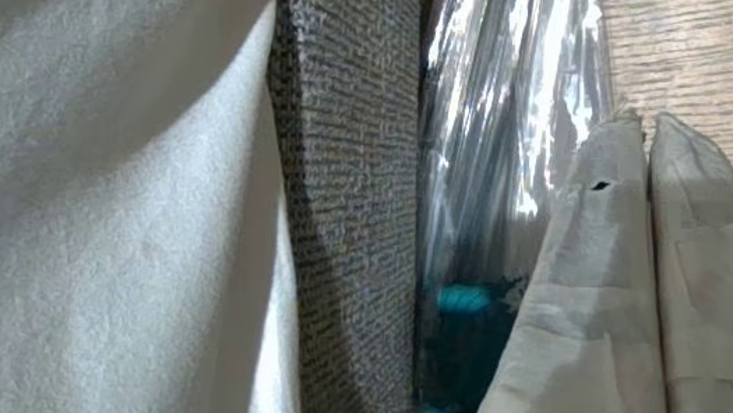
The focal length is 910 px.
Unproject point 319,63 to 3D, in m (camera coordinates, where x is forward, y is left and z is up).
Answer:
(0.289, 0.013, 0.044)

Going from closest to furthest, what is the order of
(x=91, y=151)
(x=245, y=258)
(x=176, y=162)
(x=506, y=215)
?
(x=91, y=151)
(x=176, y=162)
(x=245, y=258)
(x=506, y=215)

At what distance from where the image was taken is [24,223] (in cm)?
15.0

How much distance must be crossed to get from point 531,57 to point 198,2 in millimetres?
351

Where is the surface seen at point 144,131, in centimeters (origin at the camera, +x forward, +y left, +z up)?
(18.9, 4.2, 1.5)

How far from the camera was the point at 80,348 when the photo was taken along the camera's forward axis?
0.532 feet

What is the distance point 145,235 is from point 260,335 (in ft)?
0.198

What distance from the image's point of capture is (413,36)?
0.440m

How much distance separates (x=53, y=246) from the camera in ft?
0.515

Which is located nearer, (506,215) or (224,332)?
(224,332)

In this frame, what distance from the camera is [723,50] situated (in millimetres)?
532

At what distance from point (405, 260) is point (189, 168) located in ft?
0.786

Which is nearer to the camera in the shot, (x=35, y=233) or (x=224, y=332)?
(x=35, y=233)

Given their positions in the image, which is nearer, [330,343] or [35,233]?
[35,233]

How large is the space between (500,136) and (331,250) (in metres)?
0.230

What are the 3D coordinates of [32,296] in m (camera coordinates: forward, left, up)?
(0.151, 0.049, -0.014)

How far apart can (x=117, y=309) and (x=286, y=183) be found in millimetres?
104

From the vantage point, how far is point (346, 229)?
1.052 feet

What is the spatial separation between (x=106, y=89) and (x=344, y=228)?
0.156m

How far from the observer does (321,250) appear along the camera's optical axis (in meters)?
0.299

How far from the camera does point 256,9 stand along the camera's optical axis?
23.9 centimetres

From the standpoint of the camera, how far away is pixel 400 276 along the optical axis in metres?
0.419

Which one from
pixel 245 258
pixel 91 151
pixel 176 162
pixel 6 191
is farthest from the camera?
pixel 245 258
